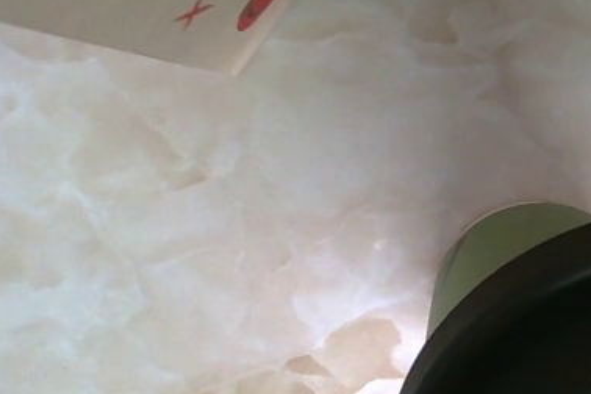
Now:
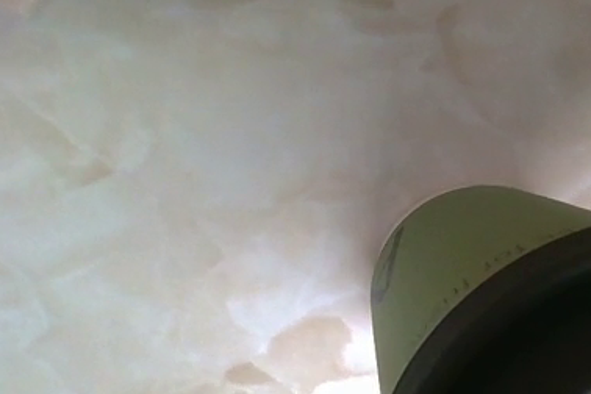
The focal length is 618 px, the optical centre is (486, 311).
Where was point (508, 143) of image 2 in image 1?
[557, 168]
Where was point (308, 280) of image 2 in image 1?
[365, 284]
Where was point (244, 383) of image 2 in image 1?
[303, 373]
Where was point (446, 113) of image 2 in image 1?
[499, 138]
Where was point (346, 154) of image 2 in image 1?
[406, 171]
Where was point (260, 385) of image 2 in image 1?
[316, 376]
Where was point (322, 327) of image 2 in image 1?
[375, 328]
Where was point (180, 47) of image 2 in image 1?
[269, 74]
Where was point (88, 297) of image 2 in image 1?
[177, 285]
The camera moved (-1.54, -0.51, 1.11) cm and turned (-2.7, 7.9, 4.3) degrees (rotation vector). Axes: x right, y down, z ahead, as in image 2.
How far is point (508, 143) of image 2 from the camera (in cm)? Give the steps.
In image 1: (557, 168)
Lens distortion: small
Corrected for the turn = (557, 168) rotated by (2.7, -7.9, -4.3) degrees = (460, 136)
Shift in x = 460 - 508 = -48 px
Pixels from centre = 460 - 486 = -26 px
Depth = (focal length · move right - pixels from centre · move ahead) / shift = (618 · (-1.54) - (-26) · 1.11) / (-48) = (-951.72 - (-28.86)) / (-48) = -922.86 / (-48) = 19.2 cm
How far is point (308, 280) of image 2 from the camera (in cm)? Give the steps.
In image 1: (365, 284)
Lens distortion: small
Corrected for the turn = (365, 284) rotated by (2.7, -7.9, -4.3) degrees = (270, 266)
Shift in x = 270 - 308 = -38 px
Pixels from centre = 270 - 486 = -216 px
Depth = (focal length · move right - pixels from centre · move ahead) / shift = (618 · (-1.54) - (-216) · 1.11) / (-38) = (-951.72 - (-239.76)) / (-38) = -711.96 / (-38) = 18.7 cm
